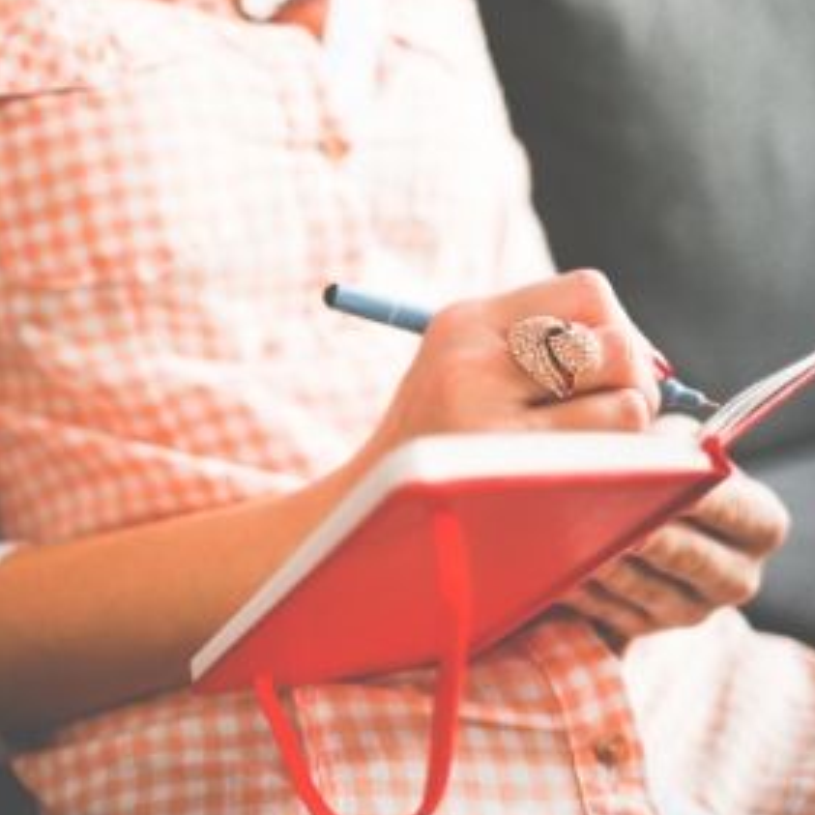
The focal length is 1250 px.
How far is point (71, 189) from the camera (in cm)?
46.5
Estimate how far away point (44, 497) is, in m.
0.479
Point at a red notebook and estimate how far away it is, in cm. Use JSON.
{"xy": [465, 558], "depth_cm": 30.0}
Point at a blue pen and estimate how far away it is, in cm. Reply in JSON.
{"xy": [422, 320], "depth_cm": 42.6}
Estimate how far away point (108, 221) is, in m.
0.466
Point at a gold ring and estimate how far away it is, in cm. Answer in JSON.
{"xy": [555, 352], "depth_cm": 37.6}
